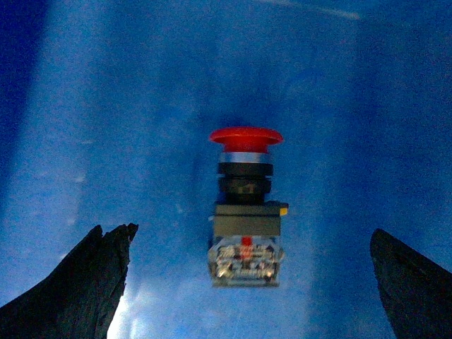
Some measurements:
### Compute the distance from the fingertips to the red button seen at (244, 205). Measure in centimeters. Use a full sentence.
The distance separating the red button seen at (244, 205) from the fingertips is 5.4 centimeters.

